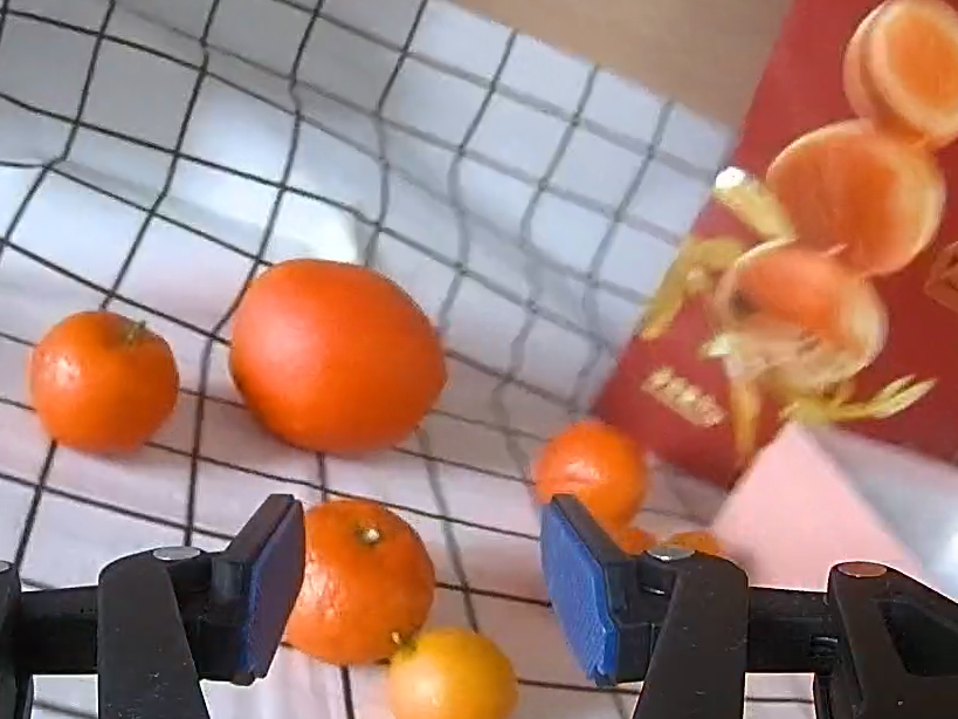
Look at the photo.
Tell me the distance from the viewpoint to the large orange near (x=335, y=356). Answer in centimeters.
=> 29.5 centimeters, roughly.
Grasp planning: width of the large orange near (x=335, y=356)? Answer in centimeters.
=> Looks like 7.6 centimeters.
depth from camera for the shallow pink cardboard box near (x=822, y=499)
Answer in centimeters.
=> About 33.4 centimeters.
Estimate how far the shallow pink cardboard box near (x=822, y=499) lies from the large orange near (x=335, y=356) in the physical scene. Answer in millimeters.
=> 212 millimeters
